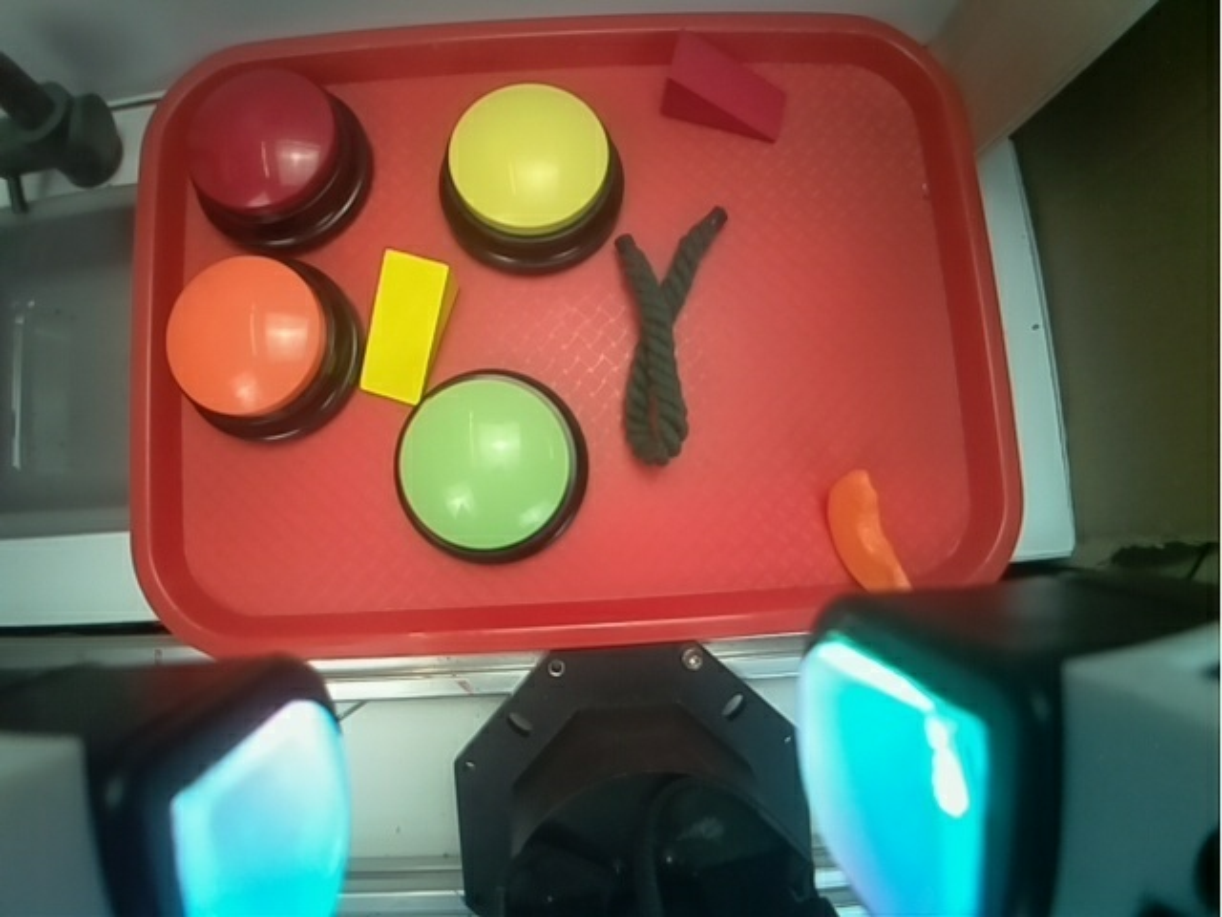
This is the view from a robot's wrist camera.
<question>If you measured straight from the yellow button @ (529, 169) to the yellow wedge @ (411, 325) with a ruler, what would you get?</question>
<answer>3.4 inches</answer>
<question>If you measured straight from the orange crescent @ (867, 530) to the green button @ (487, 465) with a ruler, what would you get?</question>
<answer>6.9 inches</answer>
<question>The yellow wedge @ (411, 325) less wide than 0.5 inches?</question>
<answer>No</answer>
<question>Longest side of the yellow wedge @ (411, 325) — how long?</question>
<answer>2.6 inches</answer>
